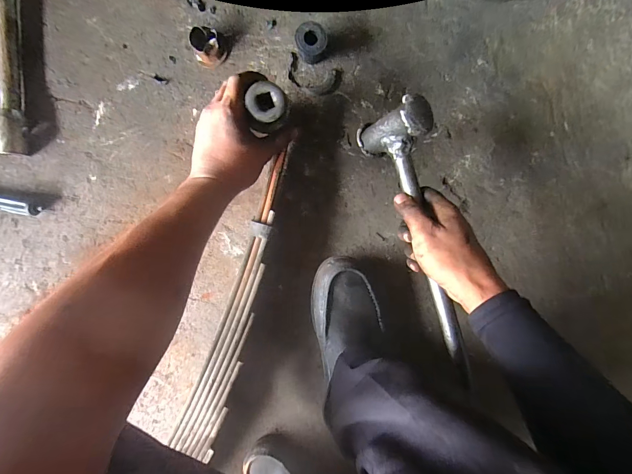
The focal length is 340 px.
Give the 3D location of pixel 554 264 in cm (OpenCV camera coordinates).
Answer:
(40.3, 4.7, 56.7)

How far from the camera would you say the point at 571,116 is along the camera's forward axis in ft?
1.784

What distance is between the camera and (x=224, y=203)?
38.7cm

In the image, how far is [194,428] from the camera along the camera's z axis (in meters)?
0.518

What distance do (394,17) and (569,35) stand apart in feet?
0.923

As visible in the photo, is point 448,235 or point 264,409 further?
point 264,409

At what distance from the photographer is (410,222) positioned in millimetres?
374

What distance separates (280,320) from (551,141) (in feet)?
1.757

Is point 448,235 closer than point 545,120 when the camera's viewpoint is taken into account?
Yes

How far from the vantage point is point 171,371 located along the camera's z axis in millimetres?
581

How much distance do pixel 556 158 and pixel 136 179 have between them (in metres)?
0.687

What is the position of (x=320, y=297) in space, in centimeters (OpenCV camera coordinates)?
(0.7, 9.3, 51.8)

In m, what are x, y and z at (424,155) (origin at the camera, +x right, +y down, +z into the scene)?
(0.179, -0.135, 0.553)

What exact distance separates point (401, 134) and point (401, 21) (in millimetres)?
272

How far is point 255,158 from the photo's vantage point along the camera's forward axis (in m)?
0.411

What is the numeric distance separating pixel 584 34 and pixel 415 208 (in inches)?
17.96

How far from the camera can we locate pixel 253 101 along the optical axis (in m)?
0.394

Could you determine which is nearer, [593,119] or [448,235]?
[448,235]

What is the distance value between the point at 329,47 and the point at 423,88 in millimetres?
165

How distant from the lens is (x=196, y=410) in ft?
1.697

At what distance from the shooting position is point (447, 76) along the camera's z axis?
542mm
